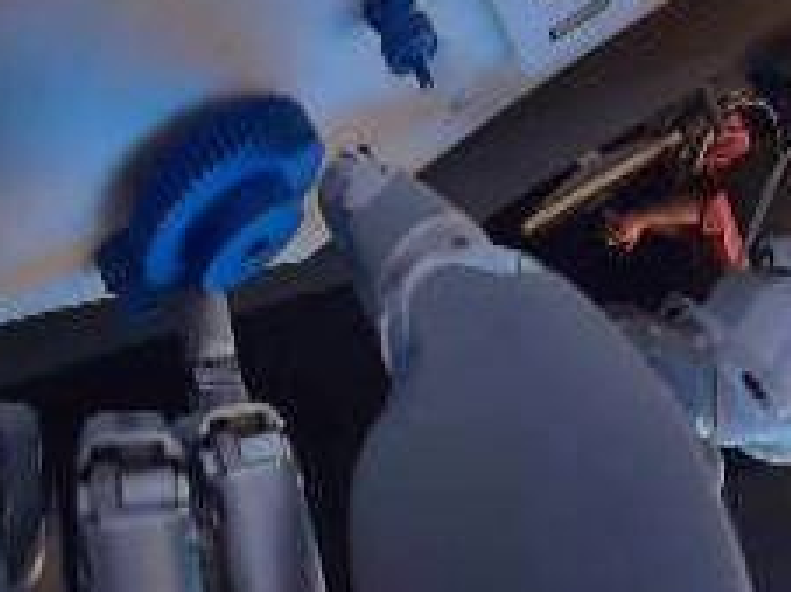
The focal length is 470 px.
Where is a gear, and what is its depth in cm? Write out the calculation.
Location: (229, 197)
Endpoints: (135, 314), (297, 98)
Apparent span = √((297 − 135)² + (314 − 98)²) = 270 px
Physical span ≈ 7.3 cm
Depth = focal length × physical span / apparent span = 470 × 7.3 / 270 = 12.7 cm
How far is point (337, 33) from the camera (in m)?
0.10
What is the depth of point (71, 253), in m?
0.13
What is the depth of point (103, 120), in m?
0.09
